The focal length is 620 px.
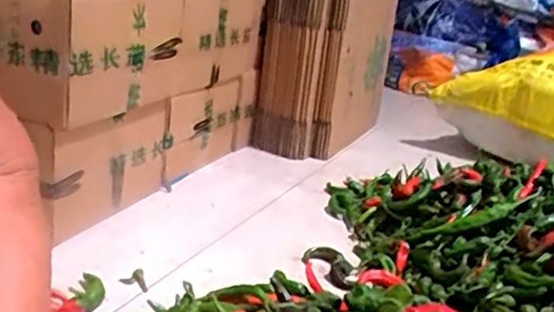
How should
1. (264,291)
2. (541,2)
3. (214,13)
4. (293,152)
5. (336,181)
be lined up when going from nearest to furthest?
(264,291), (214,13), (336,181), (293,152), (541,2)

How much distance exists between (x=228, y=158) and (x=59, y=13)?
0.653 metres

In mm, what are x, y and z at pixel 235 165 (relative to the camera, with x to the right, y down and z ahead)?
(-92, 21, 1355)

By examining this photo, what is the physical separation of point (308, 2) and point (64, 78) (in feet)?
2.246

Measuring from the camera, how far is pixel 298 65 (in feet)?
4.535

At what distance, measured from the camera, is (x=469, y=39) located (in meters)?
2.566

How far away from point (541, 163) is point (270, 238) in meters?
0.454

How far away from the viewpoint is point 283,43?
1382 millimetres

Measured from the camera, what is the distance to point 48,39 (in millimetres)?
779

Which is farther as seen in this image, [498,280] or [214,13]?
[214,13]

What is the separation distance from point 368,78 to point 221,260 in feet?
3.086

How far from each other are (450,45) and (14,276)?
2275mm

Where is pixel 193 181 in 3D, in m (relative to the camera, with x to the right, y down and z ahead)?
(-0.167, 0.051, 1.232)

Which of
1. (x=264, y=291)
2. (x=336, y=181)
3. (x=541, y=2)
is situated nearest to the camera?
(x=264, y=291)

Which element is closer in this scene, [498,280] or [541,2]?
[498,280]

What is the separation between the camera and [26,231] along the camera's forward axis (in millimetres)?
330

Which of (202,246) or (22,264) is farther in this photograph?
(202,246)

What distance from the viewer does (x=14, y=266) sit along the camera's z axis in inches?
12.31

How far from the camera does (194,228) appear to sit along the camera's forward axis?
105.0 cm

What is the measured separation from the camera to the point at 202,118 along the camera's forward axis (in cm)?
123.8

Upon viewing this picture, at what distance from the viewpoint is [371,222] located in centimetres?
109.0

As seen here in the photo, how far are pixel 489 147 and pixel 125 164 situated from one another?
0.942 m

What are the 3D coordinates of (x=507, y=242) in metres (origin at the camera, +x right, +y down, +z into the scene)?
(0.320, 0.120, 0.864)
